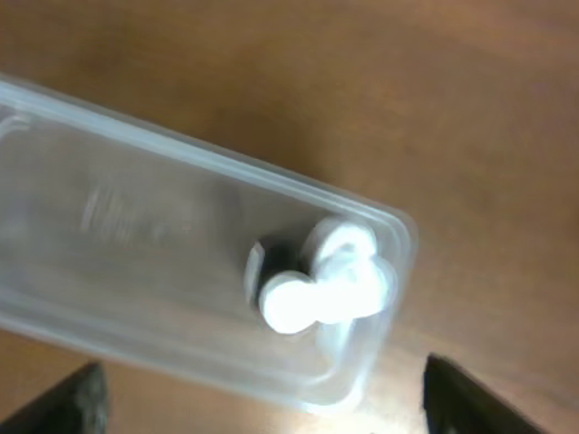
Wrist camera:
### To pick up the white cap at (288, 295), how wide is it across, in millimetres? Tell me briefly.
Edge to edge, the white cap at (288, 295) spans 31 millimetres.

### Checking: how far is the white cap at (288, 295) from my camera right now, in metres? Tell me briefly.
The white cap at (288, 295) appears at a camera distance of 0.23 metres.

